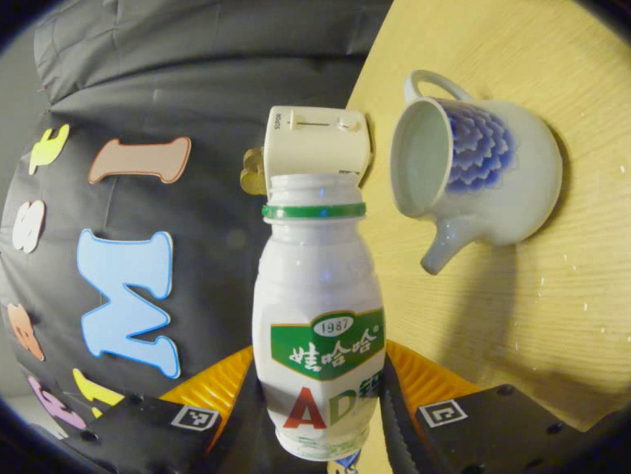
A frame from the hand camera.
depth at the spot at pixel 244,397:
8.4 cm
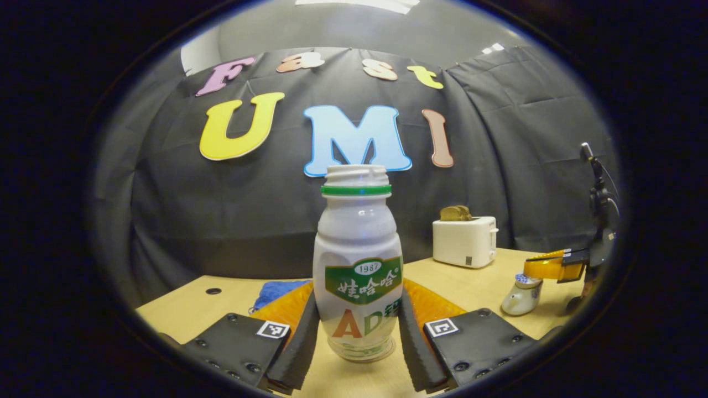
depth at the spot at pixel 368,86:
62.9 cm
